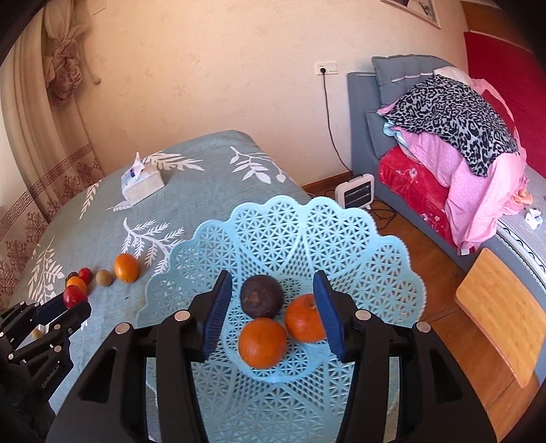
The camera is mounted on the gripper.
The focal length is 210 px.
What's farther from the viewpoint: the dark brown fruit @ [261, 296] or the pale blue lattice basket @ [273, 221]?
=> the pale blue lattice basket
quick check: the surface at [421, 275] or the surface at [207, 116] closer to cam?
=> the surface at [421, 275]
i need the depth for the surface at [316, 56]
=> about 1011 mm
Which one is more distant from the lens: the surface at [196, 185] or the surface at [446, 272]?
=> the surface at [446, 272]
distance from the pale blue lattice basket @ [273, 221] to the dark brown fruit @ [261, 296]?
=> about 80 mm
